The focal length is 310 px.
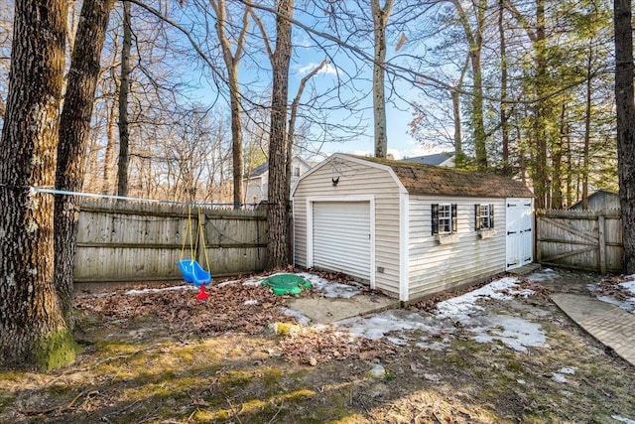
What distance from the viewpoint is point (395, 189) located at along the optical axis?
18.5ft

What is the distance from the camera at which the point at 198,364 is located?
320cm

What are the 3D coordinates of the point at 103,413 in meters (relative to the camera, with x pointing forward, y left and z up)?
(2.40, 1.65, -1.56)

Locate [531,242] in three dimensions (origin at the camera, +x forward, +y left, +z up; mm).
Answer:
(9047, -6225, -896)

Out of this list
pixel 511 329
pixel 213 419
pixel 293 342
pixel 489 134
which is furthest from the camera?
pixel 489 134

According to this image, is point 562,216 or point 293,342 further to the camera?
point 562,216

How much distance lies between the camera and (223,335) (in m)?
3.93

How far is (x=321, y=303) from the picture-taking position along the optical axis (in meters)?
5.29

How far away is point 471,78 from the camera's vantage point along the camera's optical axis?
1184 centimetres

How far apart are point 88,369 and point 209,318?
1603mm

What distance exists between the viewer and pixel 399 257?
557cm

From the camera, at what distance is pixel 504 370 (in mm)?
3361

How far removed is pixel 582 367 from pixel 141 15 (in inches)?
365

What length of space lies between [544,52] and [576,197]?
570cm

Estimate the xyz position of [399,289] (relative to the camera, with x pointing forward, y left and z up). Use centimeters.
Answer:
(556, -146, -138)

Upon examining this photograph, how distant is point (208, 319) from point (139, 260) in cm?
286

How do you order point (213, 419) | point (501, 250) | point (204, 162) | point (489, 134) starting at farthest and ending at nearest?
point (204, 162) > point (489, 134) > point (501, 250) > point (213, 419)

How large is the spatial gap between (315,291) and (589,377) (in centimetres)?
396

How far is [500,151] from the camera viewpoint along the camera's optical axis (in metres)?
10.8

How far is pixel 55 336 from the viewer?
298 cm

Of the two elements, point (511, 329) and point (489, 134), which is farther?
point (489, 134)

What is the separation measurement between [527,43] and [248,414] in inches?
478
